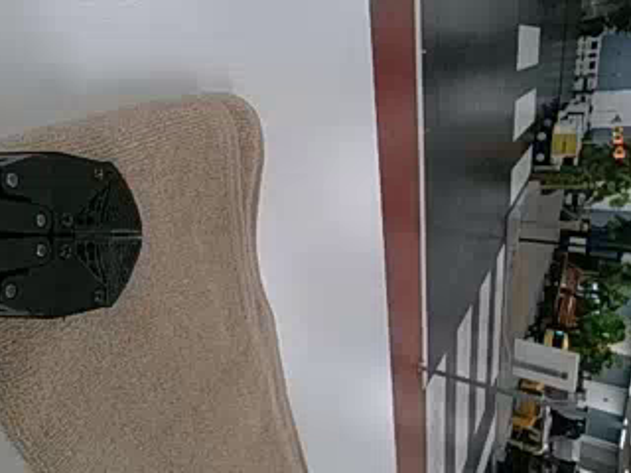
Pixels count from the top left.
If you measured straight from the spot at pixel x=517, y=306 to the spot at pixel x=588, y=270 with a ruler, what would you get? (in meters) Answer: around 6.3 meters
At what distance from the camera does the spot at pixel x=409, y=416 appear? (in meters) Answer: around 3.5 meters
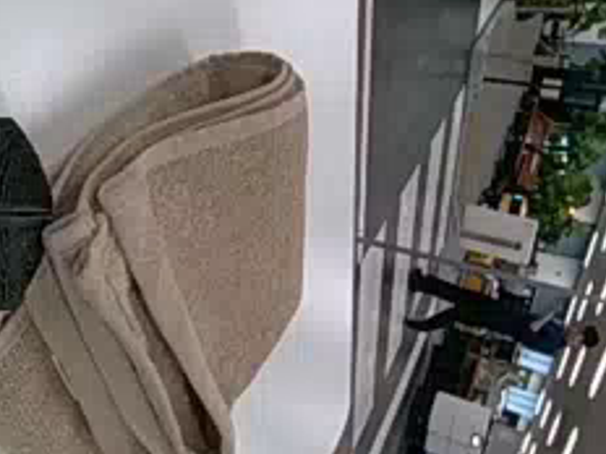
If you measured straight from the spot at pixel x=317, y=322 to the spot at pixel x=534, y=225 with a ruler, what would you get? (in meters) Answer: around 7.7 meters
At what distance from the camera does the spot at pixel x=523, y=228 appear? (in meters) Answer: around 7.7 meters
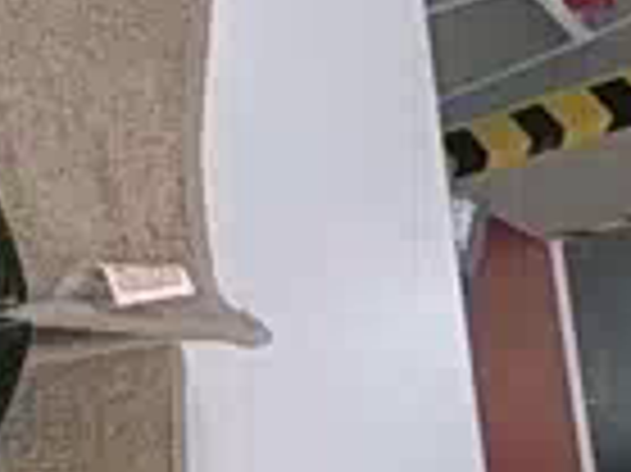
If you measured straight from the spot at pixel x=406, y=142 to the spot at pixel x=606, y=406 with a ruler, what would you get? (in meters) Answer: around 3.0 meters
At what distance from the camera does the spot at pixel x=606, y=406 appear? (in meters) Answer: around 3.2 meters
